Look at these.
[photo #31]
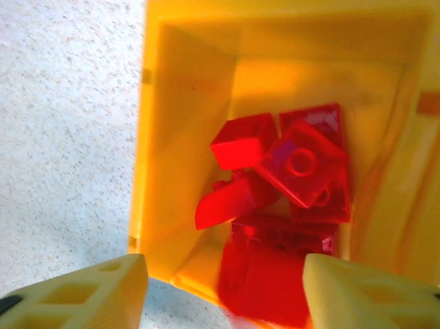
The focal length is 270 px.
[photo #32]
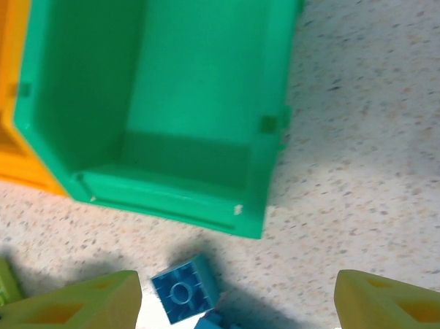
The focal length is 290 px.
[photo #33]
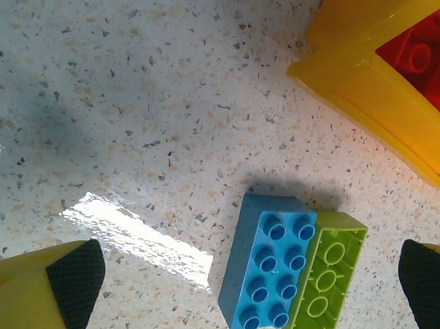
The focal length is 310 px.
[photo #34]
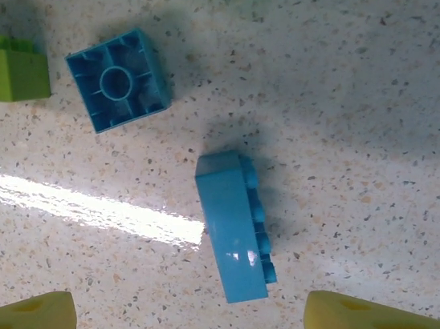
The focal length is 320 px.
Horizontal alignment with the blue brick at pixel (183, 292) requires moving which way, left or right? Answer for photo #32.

Left

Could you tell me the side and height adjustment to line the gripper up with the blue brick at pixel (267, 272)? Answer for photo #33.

0.7 cm to the right and 4.3 cm down

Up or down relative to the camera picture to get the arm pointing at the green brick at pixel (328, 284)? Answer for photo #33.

Down

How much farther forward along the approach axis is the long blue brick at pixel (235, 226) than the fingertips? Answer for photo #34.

4.2 cm

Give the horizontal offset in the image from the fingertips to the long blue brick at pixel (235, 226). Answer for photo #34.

2.0 cm to the right

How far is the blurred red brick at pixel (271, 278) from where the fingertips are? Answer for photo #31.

4.3 cm

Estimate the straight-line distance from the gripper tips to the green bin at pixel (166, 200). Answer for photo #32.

7.8 cm

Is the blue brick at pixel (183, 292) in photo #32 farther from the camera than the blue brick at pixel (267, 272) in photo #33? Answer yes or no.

Yes

